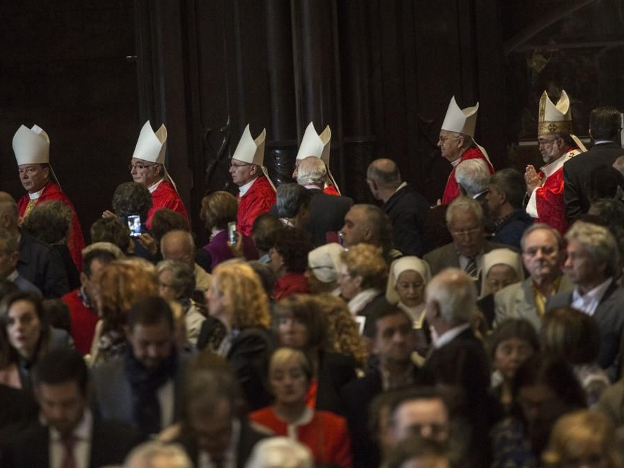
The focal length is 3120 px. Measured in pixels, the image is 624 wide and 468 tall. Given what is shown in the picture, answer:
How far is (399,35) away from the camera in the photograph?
1042 inches

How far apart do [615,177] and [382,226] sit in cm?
145

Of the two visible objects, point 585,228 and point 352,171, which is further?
point 352,171

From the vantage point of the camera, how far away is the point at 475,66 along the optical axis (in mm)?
26569

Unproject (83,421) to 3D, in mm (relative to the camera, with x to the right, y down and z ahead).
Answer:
(-700, 575, 9583)

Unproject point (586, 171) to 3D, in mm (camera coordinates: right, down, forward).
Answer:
(1574, -358, 17929)

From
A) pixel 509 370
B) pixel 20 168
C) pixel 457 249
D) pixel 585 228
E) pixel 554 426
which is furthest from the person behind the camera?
pixel 20 168

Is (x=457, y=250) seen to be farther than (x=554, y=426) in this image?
Yes

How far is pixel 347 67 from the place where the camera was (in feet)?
86.7

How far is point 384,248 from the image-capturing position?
1533cm

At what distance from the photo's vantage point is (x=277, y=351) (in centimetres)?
1023

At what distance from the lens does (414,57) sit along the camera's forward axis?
86.9ft

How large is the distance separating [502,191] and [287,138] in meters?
9.89

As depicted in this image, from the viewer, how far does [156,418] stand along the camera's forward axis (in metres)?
10.3

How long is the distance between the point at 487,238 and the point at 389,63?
992cm

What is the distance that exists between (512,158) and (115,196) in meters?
9.61

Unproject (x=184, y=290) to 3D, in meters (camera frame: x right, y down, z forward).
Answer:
(-0.54, 0.24, 13.21)

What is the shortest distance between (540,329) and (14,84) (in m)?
19.4

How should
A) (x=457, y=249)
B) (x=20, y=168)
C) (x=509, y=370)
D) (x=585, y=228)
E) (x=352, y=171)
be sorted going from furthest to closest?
(x=352, y=171)
(x=20, y=168)
(x=457, y=249)
(x=585, y=228)
(x=509, y=370)

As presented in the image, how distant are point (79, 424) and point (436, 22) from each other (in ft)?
56.4

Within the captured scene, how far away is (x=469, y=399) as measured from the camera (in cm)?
1001

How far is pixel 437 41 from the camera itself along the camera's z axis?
86.9ft

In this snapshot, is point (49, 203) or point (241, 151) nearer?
point (49, 203)
